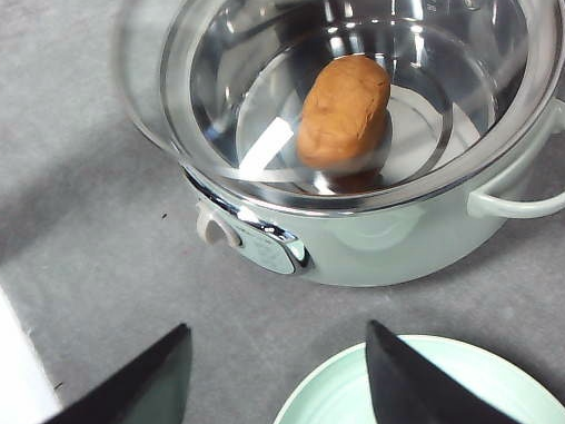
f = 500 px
How far away does pixel x=157, y=96 sit from the point where this was shot?
About 31.4 cm.
Is pixel x=73, y=79 more than 36 cm from where the picture was taken?
yes
For my depth test, please say which of pixel x=488, y=331 and pixel x=135, y=249 is the farther object.
It would be pixel x=135, y=249.
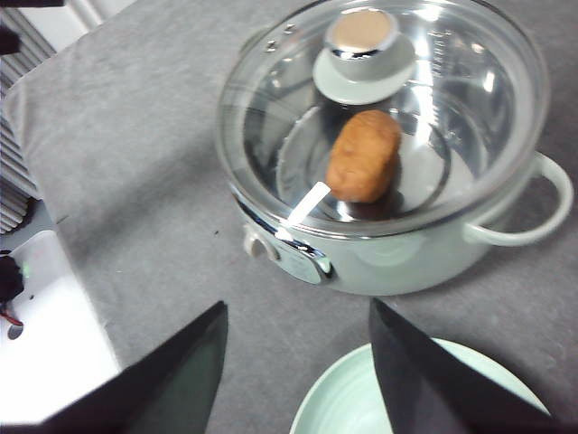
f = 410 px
How far away does pixel x=421, y=222 sit from the point where this was shot?
About 25.1 cm.
Is pixel x=292, y=334 more than 50 cm from where the picture was taken?
no
For my depth test, please say which of pixel x=15, y=325 and pixel x=163, y=353 is the farther object.
It would be pixel x=15, y=325.
